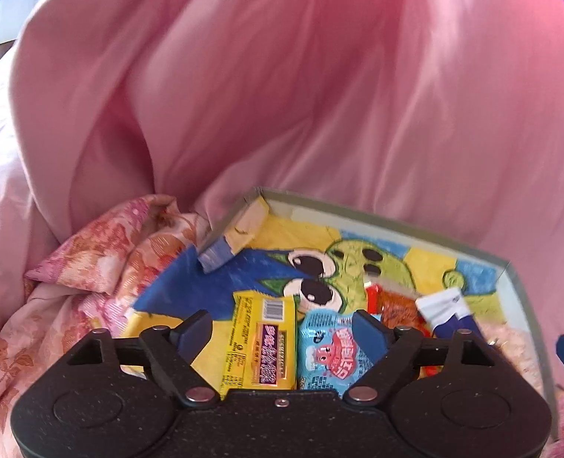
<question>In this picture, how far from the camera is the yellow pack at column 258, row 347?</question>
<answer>The yellow pack at column 258, row 347 sits about 18.5 cm away.</answer>
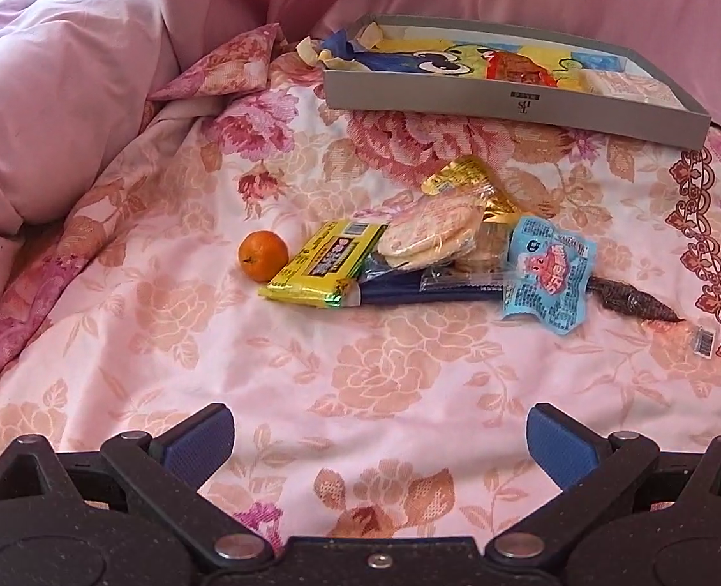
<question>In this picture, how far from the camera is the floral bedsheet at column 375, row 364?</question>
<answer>The floral bedsheet at column 375, row 364 sits about 28.9 cm away.</answer>
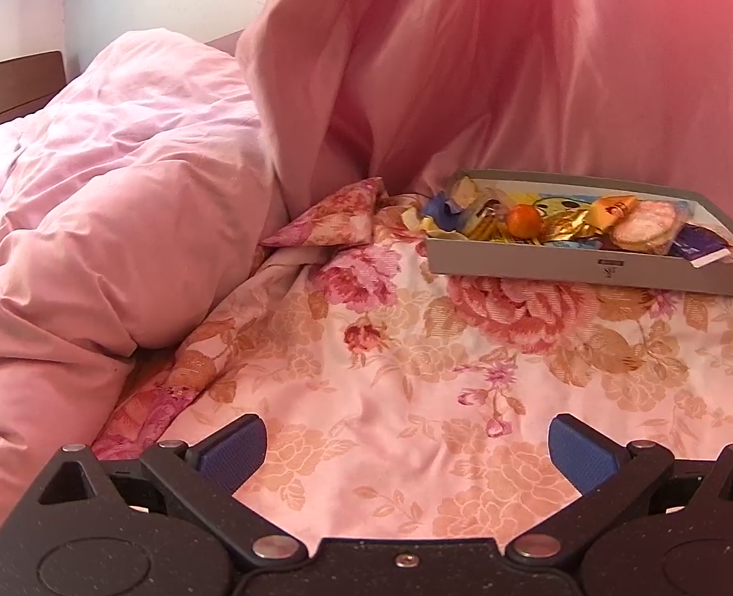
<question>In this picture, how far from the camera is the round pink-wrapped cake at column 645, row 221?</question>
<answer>The round pink-wrapped cake at column 645, row 221 sits about 34.2 cm away.</answer>
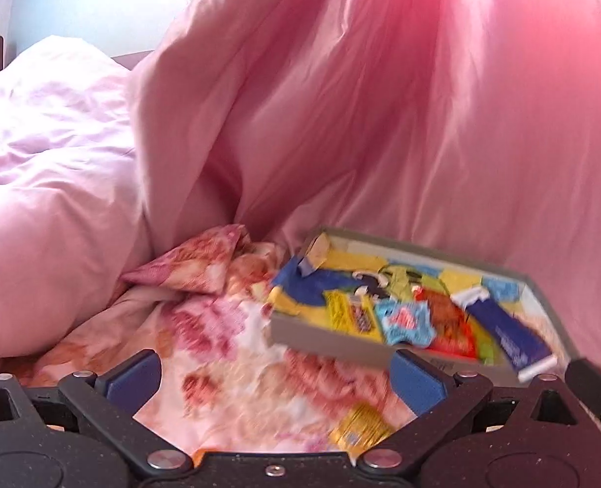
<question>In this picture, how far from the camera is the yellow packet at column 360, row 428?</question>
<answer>The yellow packet at column 360, row 428 sits about 31.7 cm away.</answer>
